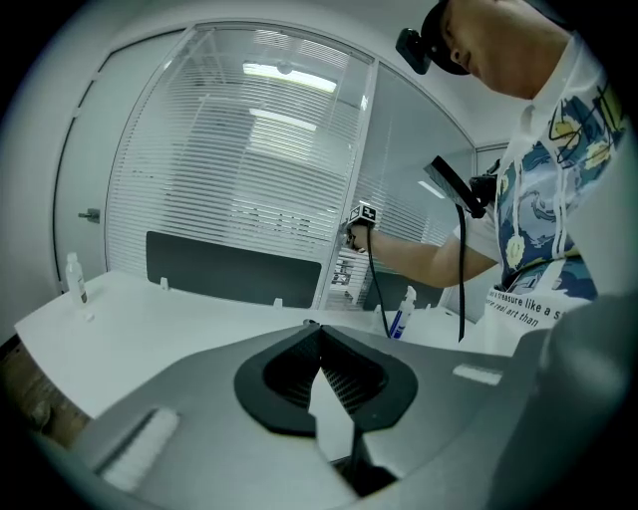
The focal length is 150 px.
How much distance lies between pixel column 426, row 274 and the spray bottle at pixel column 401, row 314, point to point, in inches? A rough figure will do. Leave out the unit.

13

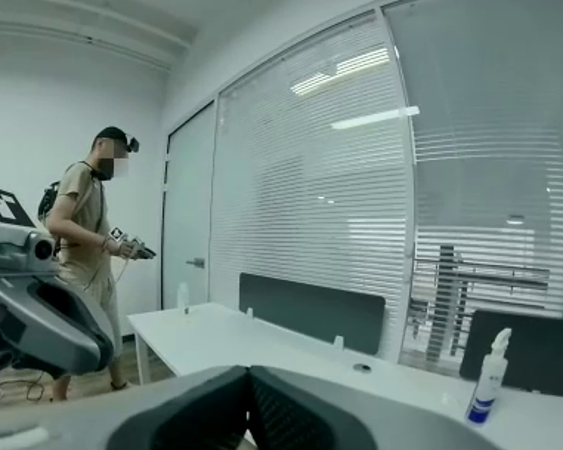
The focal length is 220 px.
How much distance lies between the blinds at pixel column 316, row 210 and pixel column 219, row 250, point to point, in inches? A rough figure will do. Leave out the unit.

29

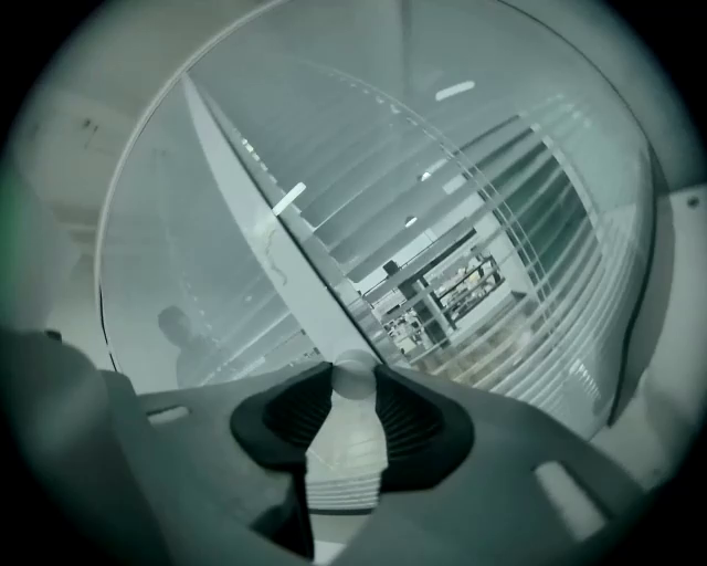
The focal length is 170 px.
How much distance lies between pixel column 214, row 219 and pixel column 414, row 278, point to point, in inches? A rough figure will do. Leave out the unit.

9

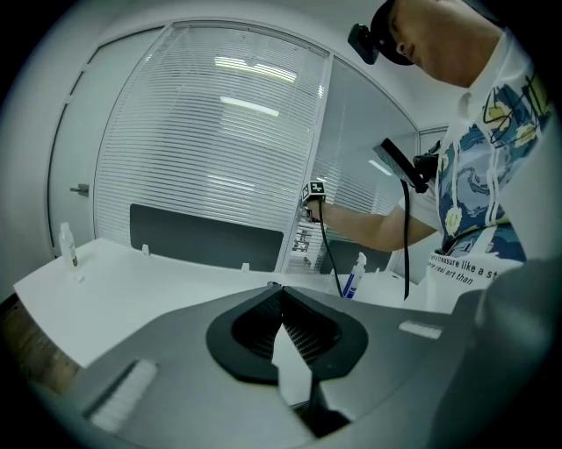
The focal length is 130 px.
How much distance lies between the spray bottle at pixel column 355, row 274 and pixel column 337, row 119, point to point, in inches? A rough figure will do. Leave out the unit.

36

